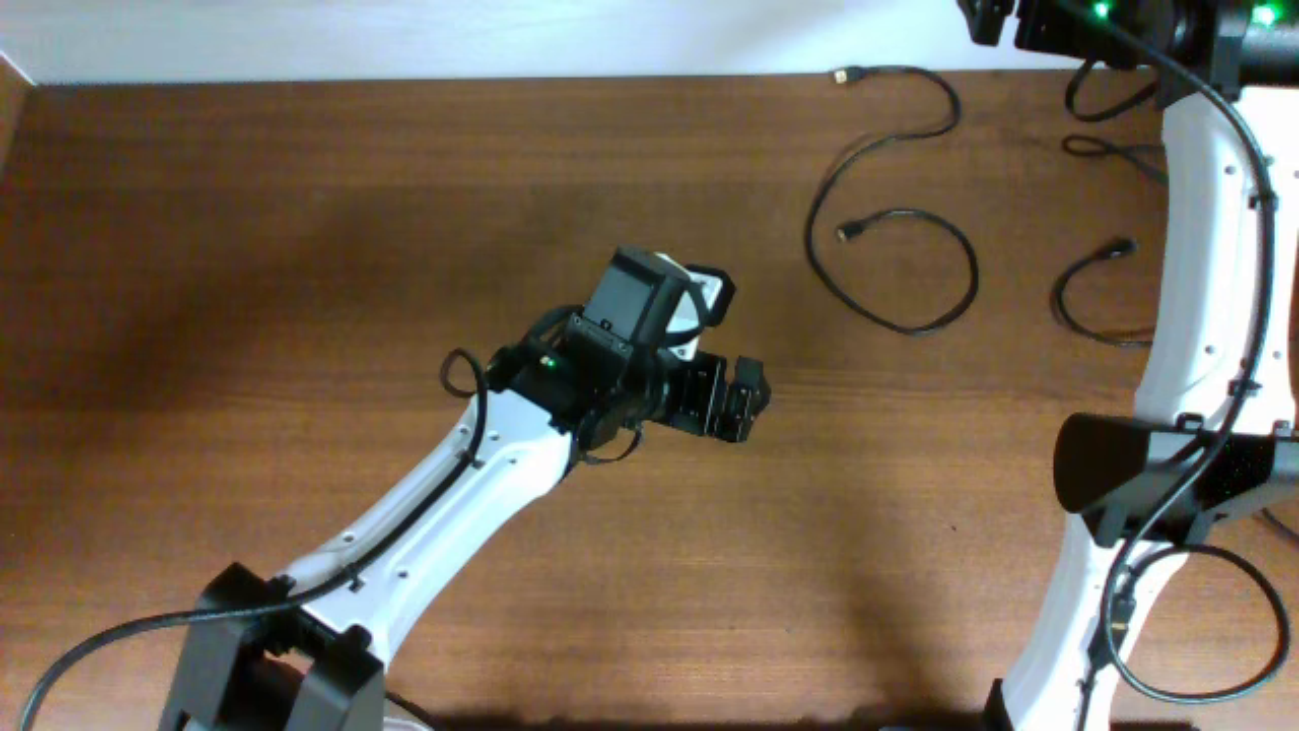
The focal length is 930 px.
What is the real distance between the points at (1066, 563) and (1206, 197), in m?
0.254
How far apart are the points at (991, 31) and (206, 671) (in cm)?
62.6
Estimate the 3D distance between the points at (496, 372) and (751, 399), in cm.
23.0
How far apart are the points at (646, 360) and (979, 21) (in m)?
0.333
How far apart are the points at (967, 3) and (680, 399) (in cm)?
36.3
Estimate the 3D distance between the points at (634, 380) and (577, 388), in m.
0.092
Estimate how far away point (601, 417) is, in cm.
57.6
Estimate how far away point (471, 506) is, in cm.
49.7
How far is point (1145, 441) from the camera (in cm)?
48.4
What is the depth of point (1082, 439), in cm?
56.1
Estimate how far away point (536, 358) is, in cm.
58.2
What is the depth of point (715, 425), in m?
0.718
